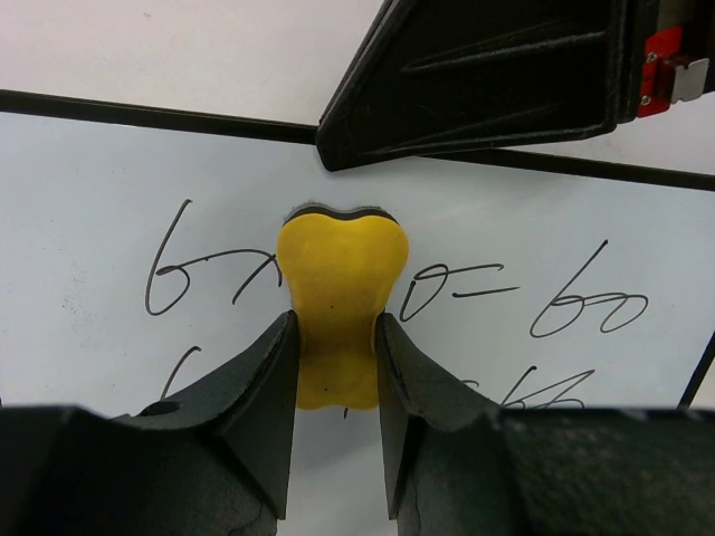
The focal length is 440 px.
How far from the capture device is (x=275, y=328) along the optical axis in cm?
13.2

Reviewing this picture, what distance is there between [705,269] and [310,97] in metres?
0.17

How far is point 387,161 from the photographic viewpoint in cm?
14.4

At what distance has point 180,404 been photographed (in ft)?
0.25

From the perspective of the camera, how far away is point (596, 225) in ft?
0.54

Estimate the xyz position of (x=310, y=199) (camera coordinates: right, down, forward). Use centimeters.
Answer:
(-1.5, -2.4, 14.5)

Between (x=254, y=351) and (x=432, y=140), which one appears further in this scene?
(x=432, y=140)

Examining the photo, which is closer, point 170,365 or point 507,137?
point 507,137

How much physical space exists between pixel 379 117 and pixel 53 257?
0.11 meters

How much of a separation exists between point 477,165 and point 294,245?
0.07 metres

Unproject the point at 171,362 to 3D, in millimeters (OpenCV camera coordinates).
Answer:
(-67, 33, 161)

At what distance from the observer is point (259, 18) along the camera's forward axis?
12.6cm

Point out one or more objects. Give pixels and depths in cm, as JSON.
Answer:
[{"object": "eraser", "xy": [339, 292], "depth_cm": 14.1}]

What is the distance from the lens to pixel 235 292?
0.504ft

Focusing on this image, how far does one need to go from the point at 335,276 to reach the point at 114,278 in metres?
0.07

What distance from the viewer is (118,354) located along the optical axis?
0.16 metres

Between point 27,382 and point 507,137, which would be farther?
point 27,382

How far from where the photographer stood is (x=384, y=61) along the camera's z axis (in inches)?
4.64
